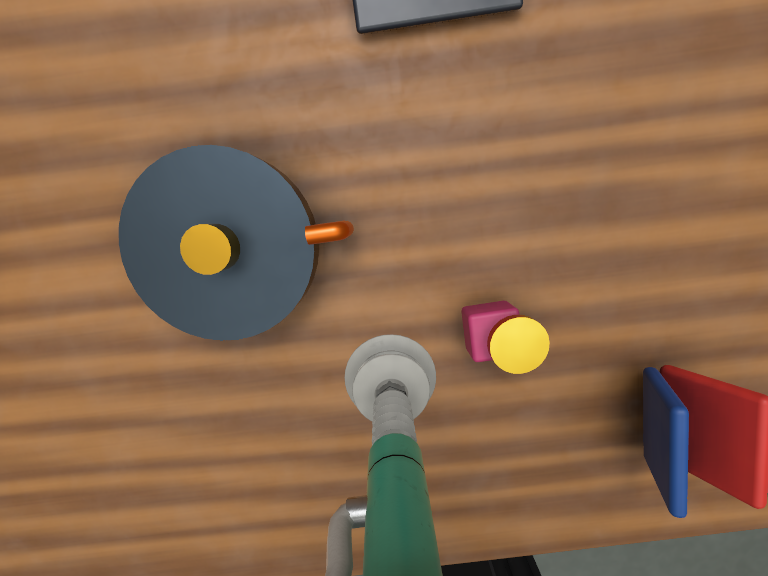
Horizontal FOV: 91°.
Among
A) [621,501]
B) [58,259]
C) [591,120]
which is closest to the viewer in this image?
[591,120]

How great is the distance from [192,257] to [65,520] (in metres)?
0.390

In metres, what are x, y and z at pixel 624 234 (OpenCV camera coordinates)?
(0.245, -0.054, 0.385)

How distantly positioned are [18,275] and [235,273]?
0.804 feet

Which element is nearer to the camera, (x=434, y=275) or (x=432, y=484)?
(x=434, y=275)

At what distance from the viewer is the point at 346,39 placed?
350 millimetres

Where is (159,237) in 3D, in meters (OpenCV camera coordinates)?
(-0.206, -0.046, 0.347)

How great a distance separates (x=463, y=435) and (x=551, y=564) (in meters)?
1.417

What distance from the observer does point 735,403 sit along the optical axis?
0.335 meters

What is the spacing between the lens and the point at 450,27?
1.143ft

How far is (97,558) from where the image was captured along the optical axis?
1.509ft

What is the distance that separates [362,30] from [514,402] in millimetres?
402

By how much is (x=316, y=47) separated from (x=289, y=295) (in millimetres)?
233

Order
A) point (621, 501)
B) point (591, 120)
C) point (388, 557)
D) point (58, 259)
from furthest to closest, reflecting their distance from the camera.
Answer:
1. point (621, 501)
2. point (58, 259)
3. point (591, 120)
4. point (388, 557)

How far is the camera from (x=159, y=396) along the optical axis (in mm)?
419

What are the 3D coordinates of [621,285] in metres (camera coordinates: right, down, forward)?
(0.248, -0.003, 0.395)

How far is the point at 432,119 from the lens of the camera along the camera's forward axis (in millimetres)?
364

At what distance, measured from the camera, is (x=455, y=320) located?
0.402m

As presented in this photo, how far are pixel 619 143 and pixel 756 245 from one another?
7.15 inches

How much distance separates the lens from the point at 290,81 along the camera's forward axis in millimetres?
357

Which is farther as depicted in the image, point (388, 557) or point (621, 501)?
point (621, 501)

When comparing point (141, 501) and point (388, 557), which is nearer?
point (388, 557)

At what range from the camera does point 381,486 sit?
0.102m
